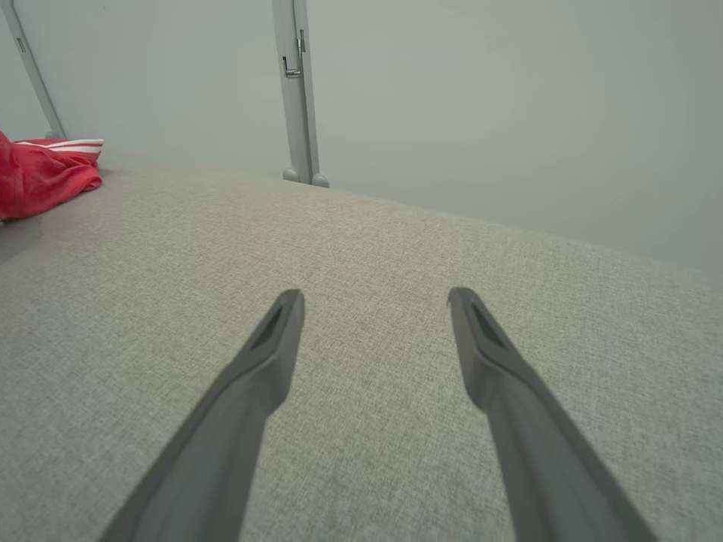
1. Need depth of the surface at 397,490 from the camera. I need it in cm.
12.9
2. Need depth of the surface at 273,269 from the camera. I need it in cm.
23.9
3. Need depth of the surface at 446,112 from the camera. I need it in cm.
54.8
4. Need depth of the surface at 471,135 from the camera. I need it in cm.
54.7
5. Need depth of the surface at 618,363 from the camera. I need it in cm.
17.5
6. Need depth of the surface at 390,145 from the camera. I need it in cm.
62.0
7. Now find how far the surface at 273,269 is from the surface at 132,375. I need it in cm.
9.7
